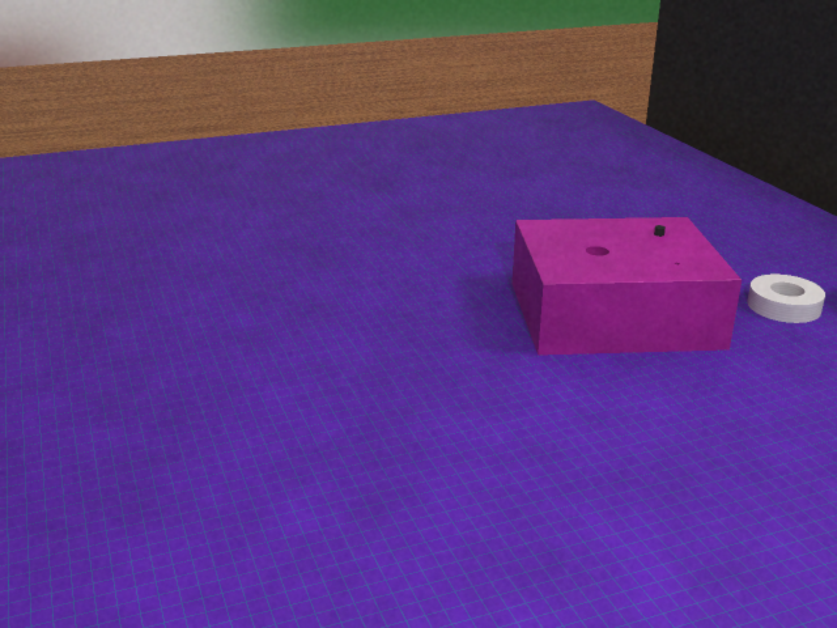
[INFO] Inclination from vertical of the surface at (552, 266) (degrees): 90
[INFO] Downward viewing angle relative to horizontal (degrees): 27
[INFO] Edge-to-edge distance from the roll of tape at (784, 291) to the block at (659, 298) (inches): 2.0
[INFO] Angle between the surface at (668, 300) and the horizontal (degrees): 90
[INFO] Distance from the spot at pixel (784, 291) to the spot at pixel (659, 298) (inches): 7.6
